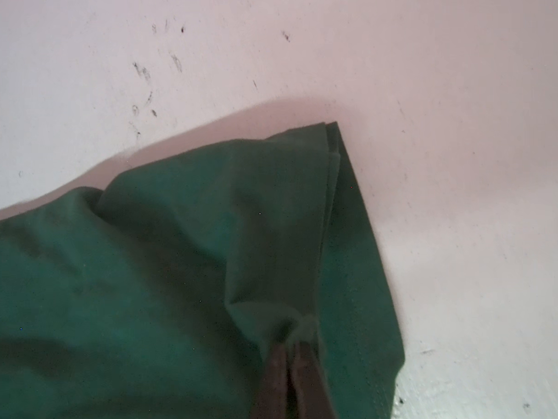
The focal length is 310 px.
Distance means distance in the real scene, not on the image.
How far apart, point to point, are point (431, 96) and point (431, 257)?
Approx. 80 millimetres
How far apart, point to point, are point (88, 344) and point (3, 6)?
Approx. 255 millimetres
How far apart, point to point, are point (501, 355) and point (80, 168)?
Approx. 267 millimetres
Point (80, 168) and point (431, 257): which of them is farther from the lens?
Point (80, 168)
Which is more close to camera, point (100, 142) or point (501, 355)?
Point (501, 355)
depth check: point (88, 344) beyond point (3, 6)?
No
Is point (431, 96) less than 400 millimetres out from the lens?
Yes
